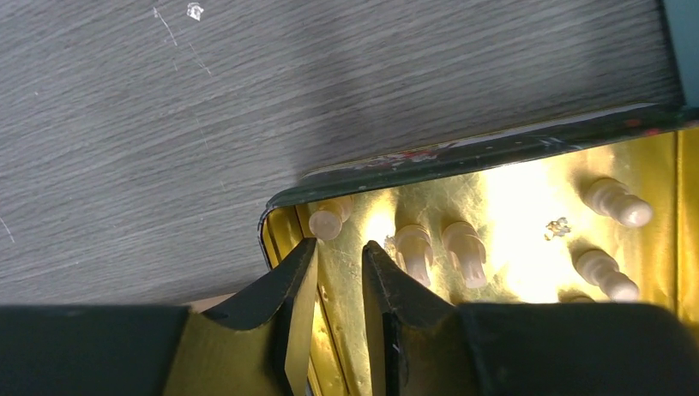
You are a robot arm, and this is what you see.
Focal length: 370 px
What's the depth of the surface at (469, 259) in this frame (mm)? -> 151
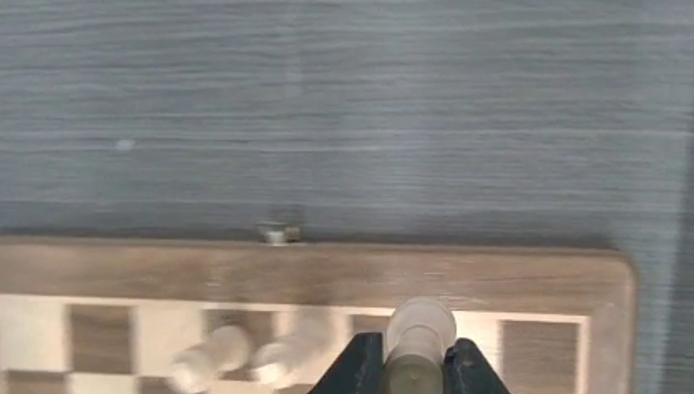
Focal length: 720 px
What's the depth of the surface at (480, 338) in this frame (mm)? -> 279
